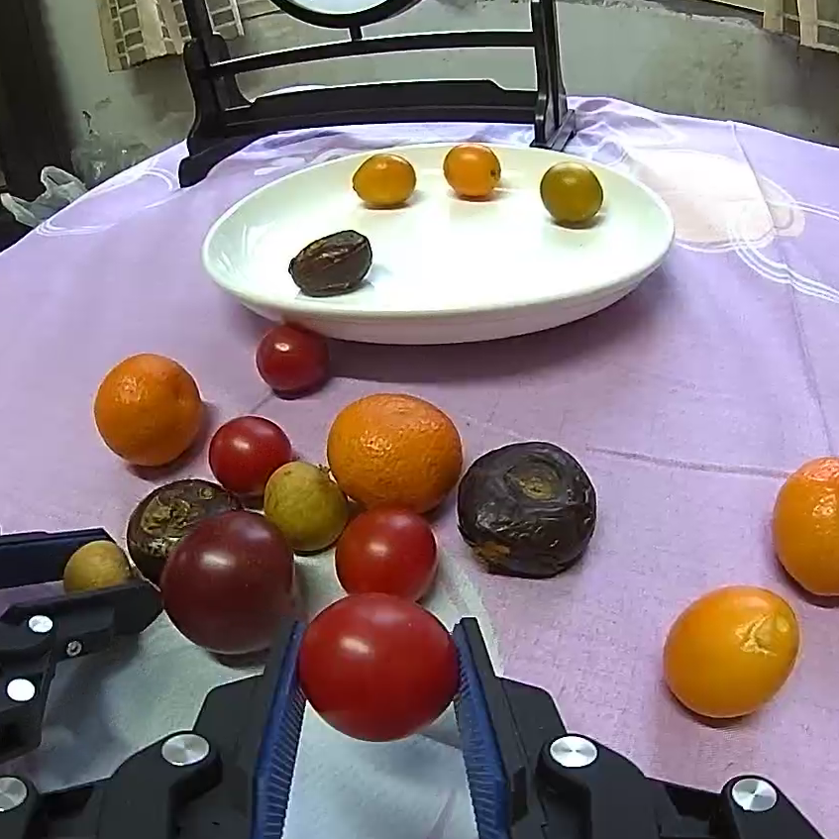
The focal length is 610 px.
Would the dark wrinkled fruit seen at (525,501) make it through a 0.03 m-wide passage?
A. Yes B. No
-> B. No
Which one is closer to the lens, the white plate or the red tomato seen at (376,663), in this image?
A. the white plate B. the red tomato
-> B. the red tomato
Estimate how far the white plate seen at (460,269) lies from the dark wrinkled fruit seen at (525,501) in the physical scene.
A. 0.177 m B. 0.330 m
-> A. 0.177 m
